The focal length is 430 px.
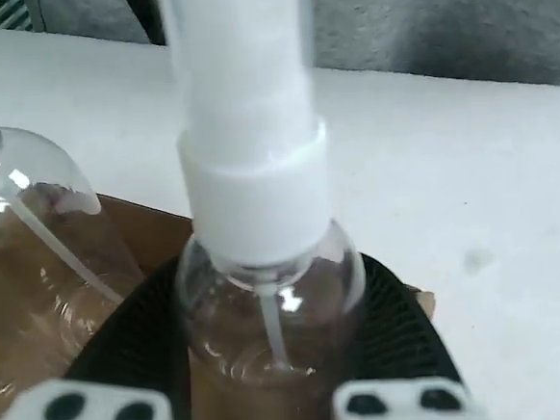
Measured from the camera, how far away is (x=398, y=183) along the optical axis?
21.6 centimetres

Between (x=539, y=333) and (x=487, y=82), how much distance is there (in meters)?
0.152

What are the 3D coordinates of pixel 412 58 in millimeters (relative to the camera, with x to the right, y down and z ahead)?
(77, -88, 253)

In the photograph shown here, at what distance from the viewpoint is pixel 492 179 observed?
0.215 meters

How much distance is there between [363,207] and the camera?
0.682ft

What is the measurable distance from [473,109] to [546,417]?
16.0cm

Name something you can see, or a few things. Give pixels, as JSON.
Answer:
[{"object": "clear round plastic bottle", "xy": [252, 304]}]

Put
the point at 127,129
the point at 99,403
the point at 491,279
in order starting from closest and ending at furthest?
the point at 99,403
the point at 491,279
the point at 127,129

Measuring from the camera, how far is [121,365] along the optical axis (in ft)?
0.279

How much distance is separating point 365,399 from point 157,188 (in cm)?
16.9

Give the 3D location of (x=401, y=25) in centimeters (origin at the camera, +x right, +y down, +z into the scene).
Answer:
(6.6, -10.0, 23.5)

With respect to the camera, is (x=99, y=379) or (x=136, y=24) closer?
(x=99, y=379)

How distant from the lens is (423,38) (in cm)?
24.0

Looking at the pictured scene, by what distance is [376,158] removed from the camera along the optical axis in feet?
0.742

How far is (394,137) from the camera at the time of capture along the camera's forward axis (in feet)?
0.769

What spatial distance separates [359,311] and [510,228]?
127 mm

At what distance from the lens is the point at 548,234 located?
0.641 ft

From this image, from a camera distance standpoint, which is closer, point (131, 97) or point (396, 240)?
point (396, 240)
